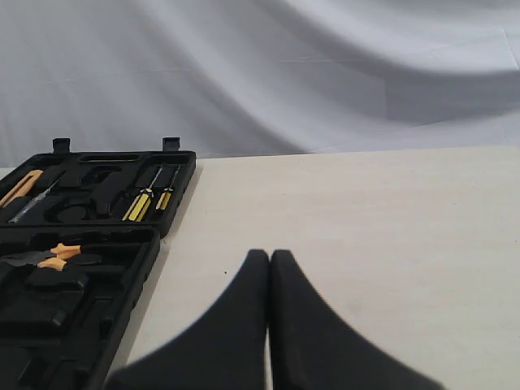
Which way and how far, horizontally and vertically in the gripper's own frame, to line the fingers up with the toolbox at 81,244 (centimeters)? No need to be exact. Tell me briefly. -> Shift 20 cm to the left and 16 cm down.
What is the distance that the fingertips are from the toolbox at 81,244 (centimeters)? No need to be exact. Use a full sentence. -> Measured at the fingertips, my distance to the toolbox at 81,244 is 40 cm.
